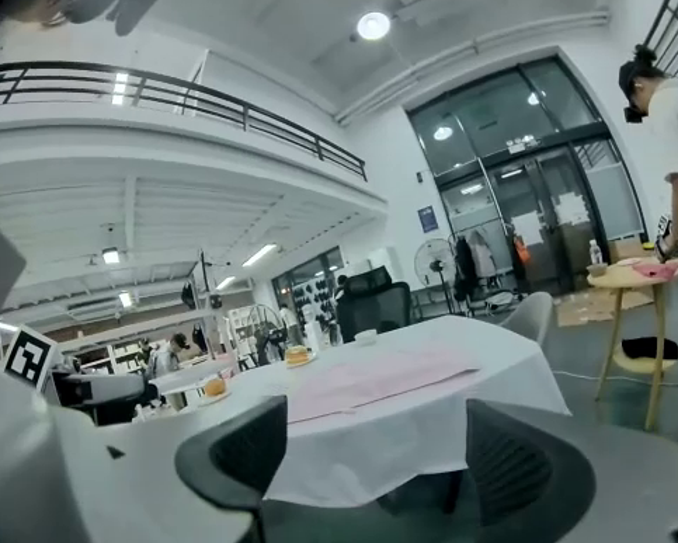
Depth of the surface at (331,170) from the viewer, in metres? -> 2.981 m
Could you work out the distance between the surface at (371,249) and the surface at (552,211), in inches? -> 139.1 in
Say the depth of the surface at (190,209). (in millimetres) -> 2597 mm
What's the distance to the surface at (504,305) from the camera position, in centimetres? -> 274.0 cm
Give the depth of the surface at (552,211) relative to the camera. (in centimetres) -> 242.0 cm
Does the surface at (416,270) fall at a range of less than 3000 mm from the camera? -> Nope
